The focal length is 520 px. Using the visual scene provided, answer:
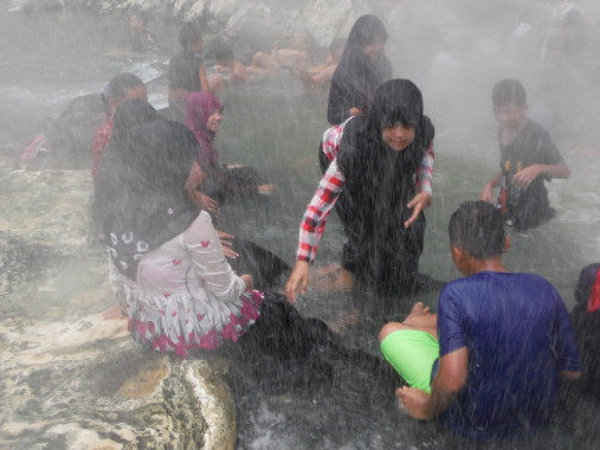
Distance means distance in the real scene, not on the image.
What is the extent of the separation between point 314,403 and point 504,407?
961 mm

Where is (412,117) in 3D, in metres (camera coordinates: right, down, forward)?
(0.64, -0.61, 2.90)

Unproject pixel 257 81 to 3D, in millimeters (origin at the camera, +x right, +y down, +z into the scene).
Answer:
(-848, -2907, 10312)

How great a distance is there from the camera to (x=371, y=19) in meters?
4.30

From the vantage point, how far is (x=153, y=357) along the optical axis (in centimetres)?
288

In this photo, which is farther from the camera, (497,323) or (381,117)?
(381,117)

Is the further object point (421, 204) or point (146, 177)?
point (421, 204)

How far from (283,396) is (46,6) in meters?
24.2

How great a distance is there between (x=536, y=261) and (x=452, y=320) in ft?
9.58

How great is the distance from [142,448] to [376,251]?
6.18 feet

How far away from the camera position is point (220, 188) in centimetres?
510

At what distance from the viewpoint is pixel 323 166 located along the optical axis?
3669 millimetres

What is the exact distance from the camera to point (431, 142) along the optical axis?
10.8 ft

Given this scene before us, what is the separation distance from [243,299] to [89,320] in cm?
101

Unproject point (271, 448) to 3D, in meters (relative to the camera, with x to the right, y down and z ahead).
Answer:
(-0.13, 1.03, 2.53)

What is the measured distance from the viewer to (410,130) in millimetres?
2953

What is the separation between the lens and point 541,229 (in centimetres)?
507

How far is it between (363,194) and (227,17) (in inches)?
534

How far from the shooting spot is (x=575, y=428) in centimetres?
257

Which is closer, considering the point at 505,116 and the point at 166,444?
the point at 166,444

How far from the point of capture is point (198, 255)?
2597mm

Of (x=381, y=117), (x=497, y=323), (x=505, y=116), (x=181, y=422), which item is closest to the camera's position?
(x=497, y=323)

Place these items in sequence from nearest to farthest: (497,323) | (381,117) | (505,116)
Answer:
1. (497,323)
2. (381,117)
3. (505,116)
